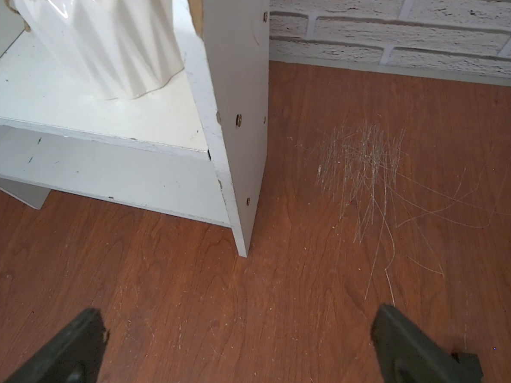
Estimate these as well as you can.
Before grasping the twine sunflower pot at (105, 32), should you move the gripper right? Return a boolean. False
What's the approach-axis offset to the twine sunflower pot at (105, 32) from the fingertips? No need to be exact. ~10 centimetres.
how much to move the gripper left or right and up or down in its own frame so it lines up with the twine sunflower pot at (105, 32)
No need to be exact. Left by 7 centimetres / up by 8 centimetres.
